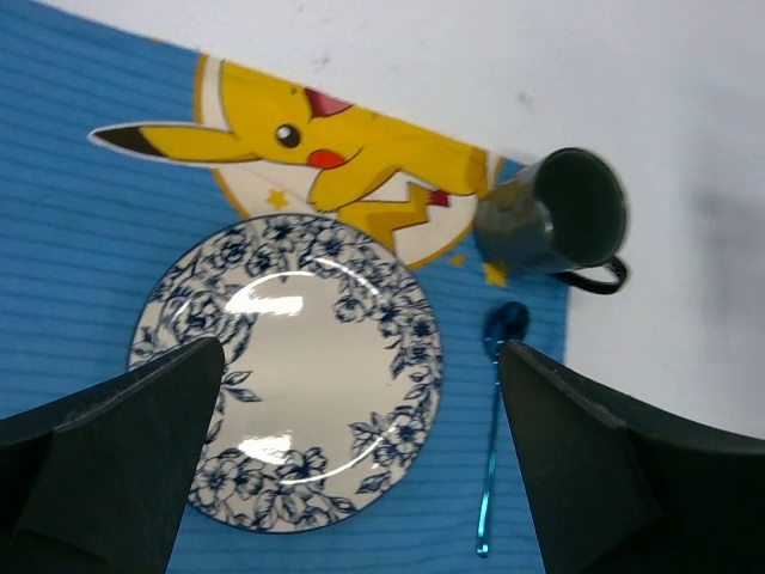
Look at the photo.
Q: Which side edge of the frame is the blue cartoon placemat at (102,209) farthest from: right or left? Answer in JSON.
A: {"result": "right"}
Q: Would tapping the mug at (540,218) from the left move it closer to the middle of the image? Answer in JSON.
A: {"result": "no"}
